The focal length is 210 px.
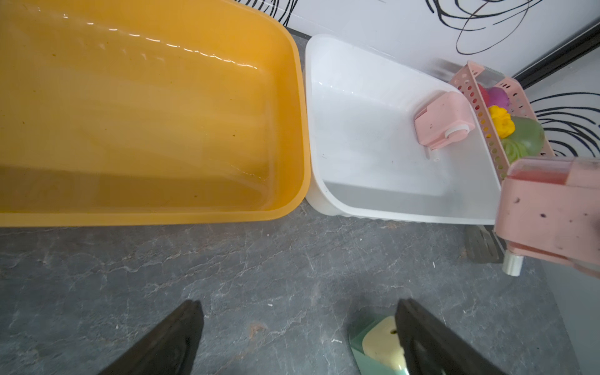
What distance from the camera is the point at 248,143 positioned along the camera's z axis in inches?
10.88

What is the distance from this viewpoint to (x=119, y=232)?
0.202 meters

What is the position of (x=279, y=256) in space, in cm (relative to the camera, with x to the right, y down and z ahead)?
(-2.2, 7.6, 25.2)

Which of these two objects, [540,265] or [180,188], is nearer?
[180,188]

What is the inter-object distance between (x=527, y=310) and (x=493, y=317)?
0.354 ft

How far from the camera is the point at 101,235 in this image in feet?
0.646

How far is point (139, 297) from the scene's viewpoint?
0.194 m

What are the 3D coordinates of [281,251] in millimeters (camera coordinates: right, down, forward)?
(-19, 71, 256)

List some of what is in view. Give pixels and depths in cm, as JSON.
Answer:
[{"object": "green sharpener", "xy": [377, 347], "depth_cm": 20.9}]

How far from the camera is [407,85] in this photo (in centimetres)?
37.7

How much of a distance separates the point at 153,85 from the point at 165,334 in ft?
0.901

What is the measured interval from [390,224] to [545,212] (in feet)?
0.606

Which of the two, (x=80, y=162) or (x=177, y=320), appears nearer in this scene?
(x=177, y=320)

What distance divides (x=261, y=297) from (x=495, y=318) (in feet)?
1.350

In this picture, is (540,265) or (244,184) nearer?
(244,184)

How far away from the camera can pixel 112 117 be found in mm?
226

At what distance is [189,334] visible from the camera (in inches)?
3.46

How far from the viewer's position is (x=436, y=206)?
38.2 cm
